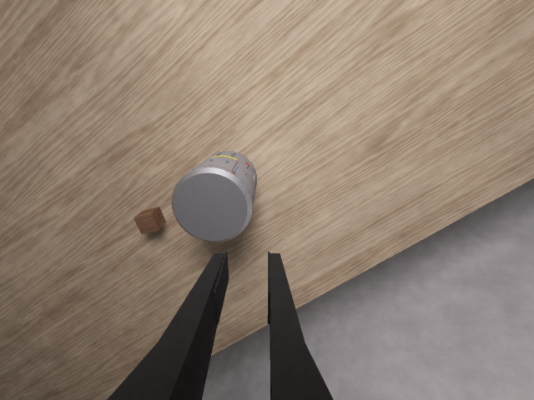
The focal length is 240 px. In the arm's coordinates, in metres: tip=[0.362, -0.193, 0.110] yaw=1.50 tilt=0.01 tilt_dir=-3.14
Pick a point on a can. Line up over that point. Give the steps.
Can: at (216, 197)
Spot straight below the gripper: (260, 172)
Offset right in the image: about -0.036 m
Offset up in the image: about 0.003 m
Image right, in the arm's axes = (cos(yaw), sin(yaw)) = (cos(1.50), sin(1.50)) = (0.071, 0.997)
Image up, in the arm's axes = (-sin(yaw), cos(yaw)) = (-0.997, 0.071)
Move = offset right * image right + offset up * image up = -0.036 * (0.071, 0.997) + 0.003 * (-0.997, 0.071) = (-0.006, -0.036) m
New position = tip + move = (0.362, -0.193) + (-0.006, -0.036) = (0.356, -0.229) m
Length of the move = sqrt((-0.006)^2 + (-0.036)^2) = 0.036 m
Lined up to begin with (within 0.02 m)? 0.036 >= 0.02, so no
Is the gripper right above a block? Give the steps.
Block: at (150, 220)
Spot straight below the gripper: (260, 172)
Offset right in the image: about -0.144 m
Offset up in the image: about -0.058 m
Image right, in the arm's axes = (cos(yaw), sin(yaw)) = (cos(1.50), sin(1.50)) = (0.071, 0.997)
Image up, in the arm's axes = (-sin(yaw), cos(yaw)) = (-0.997, 0.071)
Move = offset right * image right + offset up * image up = -0.144 * (0.071, 0.997) + (-0.058) * (-0.997, 0.071) = (0.048, -0.148) m
New position = tip + move = (0.362, -0.193) + (0.048, -0.148) = (0.410, -0.341) m
Length of the move = sqrt(0.048^2 + (-0.148)^2) = 0.156 m
Lined up (within 0.02 m)? 0.156 >= 0.02, so no
